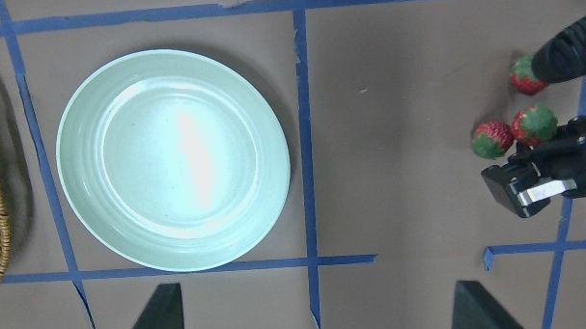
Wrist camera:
**Question:** Swiping the strawberry seen at <492, 140> away from the gripper: left or right, from the camera's view?
**Answer:** right

**Question:** For the slowest grab of the strawberry seen at <492, 140>, should the gripper parked at the left or right edge of the picture be used?
**Answer:** left

